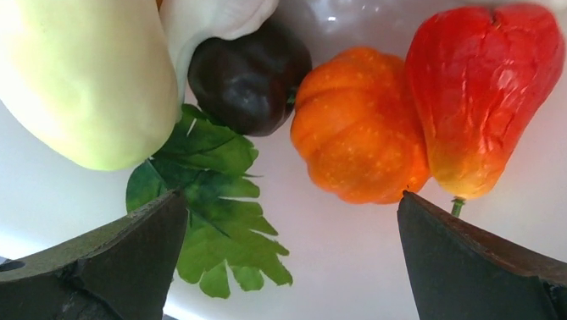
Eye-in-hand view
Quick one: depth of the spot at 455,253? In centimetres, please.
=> approx. 9.5 cm
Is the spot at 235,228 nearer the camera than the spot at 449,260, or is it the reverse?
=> the spot at 449,260
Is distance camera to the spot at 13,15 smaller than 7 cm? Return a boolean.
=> false
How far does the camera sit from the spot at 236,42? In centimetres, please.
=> approx. 16.8 cm
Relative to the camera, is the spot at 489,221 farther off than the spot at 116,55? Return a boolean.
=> true
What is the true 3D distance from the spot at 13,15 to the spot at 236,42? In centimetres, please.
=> approx. 8.7 cm
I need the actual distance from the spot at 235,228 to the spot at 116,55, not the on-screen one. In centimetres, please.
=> approx. 9.4 cm
